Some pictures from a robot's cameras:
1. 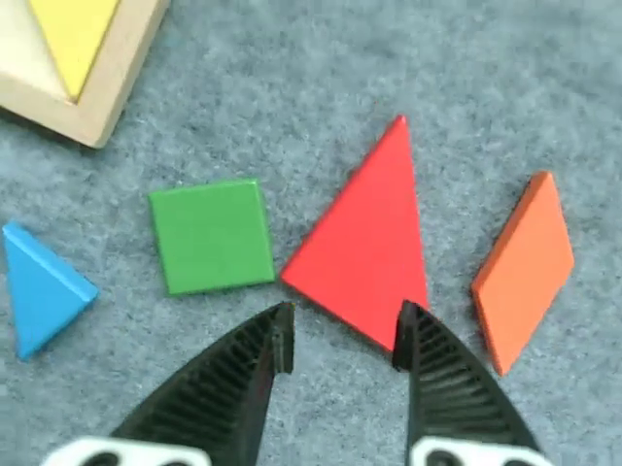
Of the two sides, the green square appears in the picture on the left.
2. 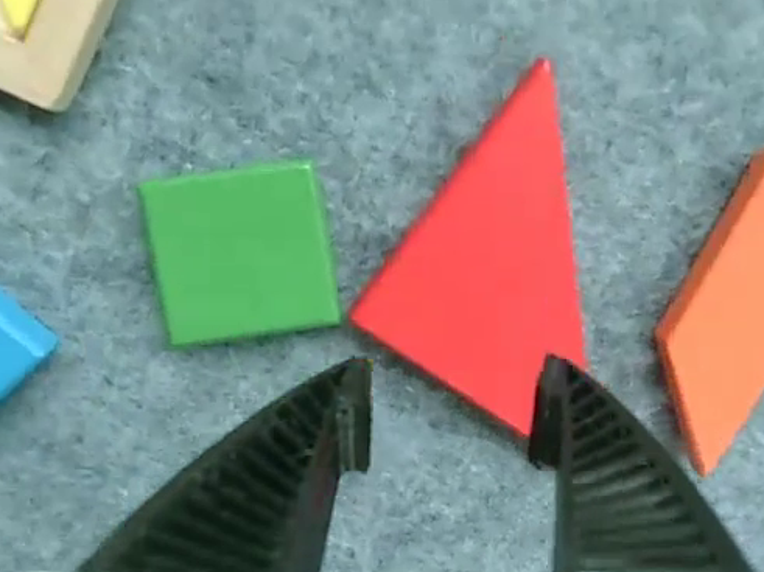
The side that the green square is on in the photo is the left.
